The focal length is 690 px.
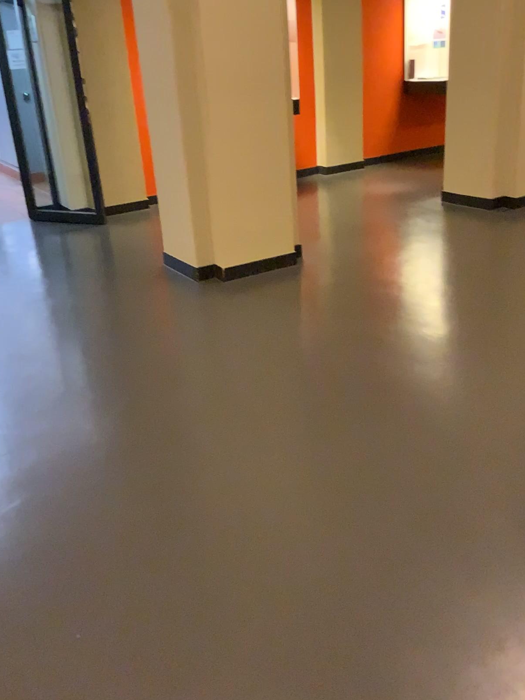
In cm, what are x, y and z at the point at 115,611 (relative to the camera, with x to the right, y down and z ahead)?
(-40, 70, 191)

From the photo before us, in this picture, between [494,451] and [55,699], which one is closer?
[55,699]

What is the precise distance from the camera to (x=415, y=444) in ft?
8.37

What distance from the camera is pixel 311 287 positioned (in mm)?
4231

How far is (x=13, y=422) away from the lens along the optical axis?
293cm

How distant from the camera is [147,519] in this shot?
2264 millimetres

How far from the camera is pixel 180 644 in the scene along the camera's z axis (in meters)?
1.79

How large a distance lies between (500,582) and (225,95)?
3207mm

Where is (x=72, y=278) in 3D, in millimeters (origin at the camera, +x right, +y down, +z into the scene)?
(-1296, -491, 4725)

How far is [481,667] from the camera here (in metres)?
1.66

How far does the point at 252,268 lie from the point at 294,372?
1620mm

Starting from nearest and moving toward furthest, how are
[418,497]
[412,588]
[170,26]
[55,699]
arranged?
1. [55,699]
2. [412,588]
3. [418,497]
4. [170,26]

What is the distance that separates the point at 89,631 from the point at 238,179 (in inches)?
121

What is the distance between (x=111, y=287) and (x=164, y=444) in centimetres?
204

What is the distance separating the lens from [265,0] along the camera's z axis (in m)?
4.02

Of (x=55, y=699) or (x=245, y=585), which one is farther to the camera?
(x=245, y=585)

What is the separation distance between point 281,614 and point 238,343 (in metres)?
1.83

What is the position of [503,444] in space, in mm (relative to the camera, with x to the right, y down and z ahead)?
(871, 341, 2515)

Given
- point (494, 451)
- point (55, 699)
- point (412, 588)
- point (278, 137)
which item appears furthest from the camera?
point (278, 137)

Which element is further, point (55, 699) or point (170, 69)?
point (170, 69)

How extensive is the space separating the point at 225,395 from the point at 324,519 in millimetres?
951

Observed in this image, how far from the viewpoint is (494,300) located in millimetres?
3825

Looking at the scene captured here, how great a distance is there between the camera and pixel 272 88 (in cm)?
427
